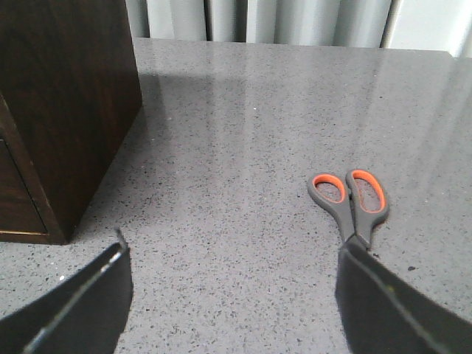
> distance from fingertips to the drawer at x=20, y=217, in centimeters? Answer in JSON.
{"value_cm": 26.0}
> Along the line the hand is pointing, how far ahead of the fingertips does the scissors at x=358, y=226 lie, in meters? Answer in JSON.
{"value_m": 0.193}
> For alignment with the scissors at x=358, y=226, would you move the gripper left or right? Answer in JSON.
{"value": "right"}
